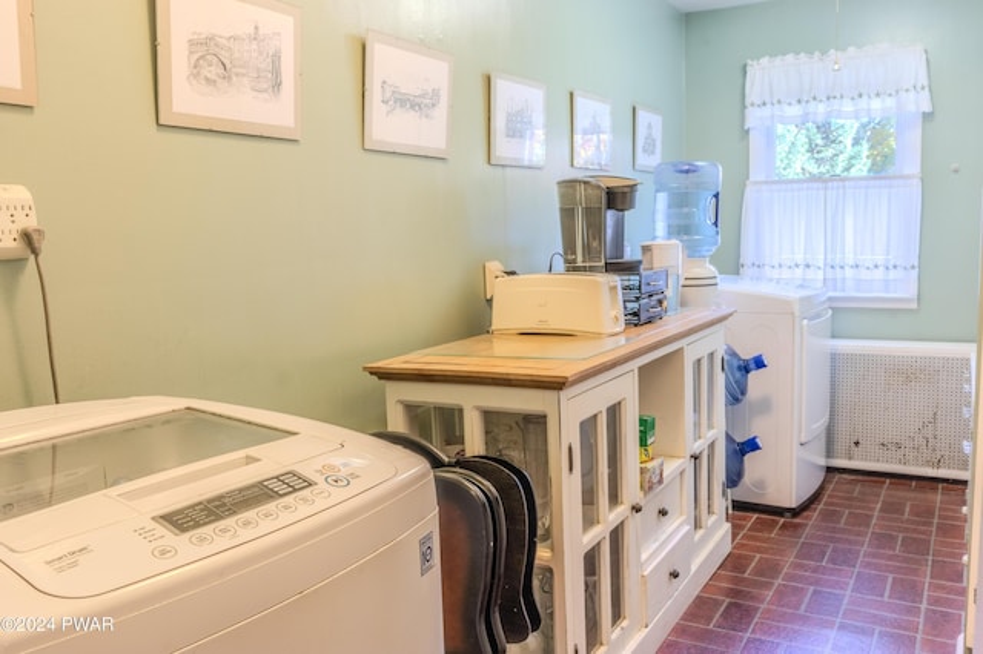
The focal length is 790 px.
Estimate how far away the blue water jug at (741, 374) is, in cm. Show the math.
Endpoints: (729, 345), (730, 406)
True span ≈ 26.3 cm
Apparent span = √((730 - 729)² + (406 - 345)²) = 61 px
Depth = focal length × true span / apparent span = 790 × 26.3 / 61 = 340.6 cm
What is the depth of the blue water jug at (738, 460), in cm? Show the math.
Endpoints: (728, 433), (727, 489)
True span ≈ 24.7 cm
Apparent span = √((728 - 727)² + (489 - 433)²) = 56 px
Depth = focal length × true span / apparent span = 790 × 24.7 / 56 = 348.4 cm
